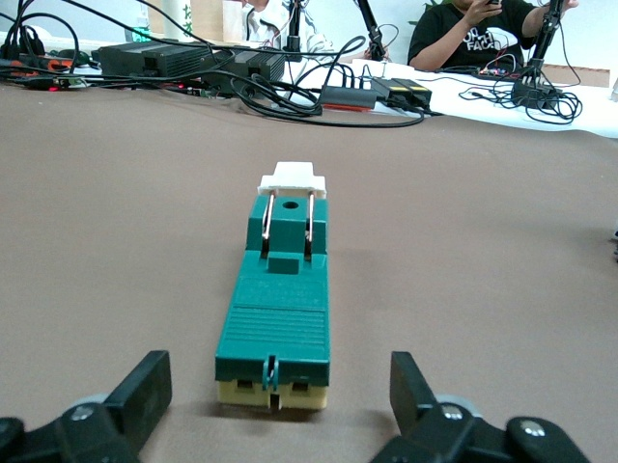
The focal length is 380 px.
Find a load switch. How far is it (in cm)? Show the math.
Position in the image: (280, 309)
Edges: (235, 286), (328, 286)
Size in the image = 328 − 235 = 93 px
Actual size ≈ 4.2 cm
Distance = focal length × actual size / size in the image = 380 × 4.2 / 93 = 17.2 cm
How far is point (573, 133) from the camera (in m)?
0.579
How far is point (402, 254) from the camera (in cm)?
25.5
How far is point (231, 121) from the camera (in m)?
0.505
